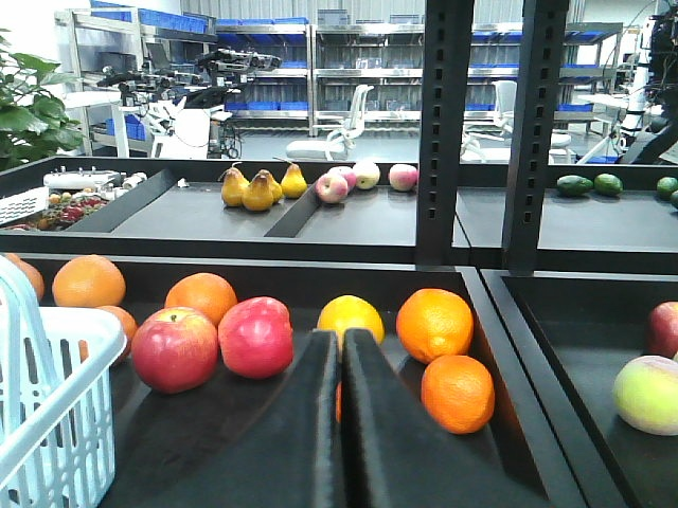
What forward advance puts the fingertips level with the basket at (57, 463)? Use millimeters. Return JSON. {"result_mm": 185}
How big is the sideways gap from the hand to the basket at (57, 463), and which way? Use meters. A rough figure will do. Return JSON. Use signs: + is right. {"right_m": -0.19}
